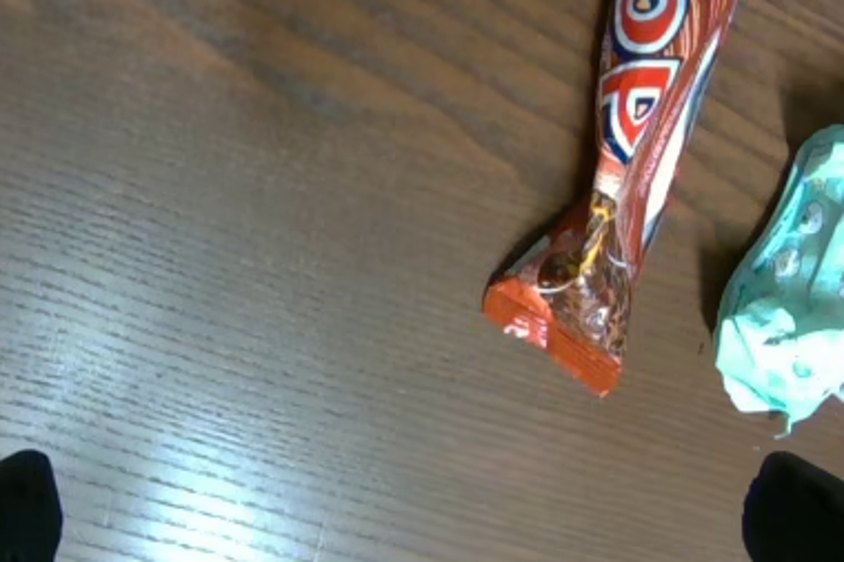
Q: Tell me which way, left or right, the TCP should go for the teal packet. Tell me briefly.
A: Going by the photo, right.
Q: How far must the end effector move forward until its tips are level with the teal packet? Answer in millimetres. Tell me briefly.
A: 139 millimeters.
